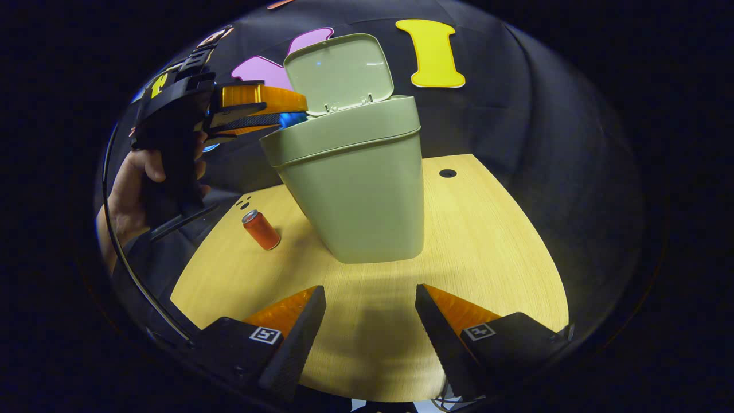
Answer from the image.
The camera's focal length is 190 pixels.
In the comparison between the green bin at (361, 189) and the pale wood tabletop at (493, 241), the closer to the camera is the green bin.
From the viewpoint of this photo, the orange pop can at (262, 229) is 42.0 cm away.
From the camera's viewpoint, the closer of the surface at (325, 326) and the surface at (307, 257) is the surface at (325, 326).
From the look of it, the surface at (472, 226) is 34.9 cm from the camera.
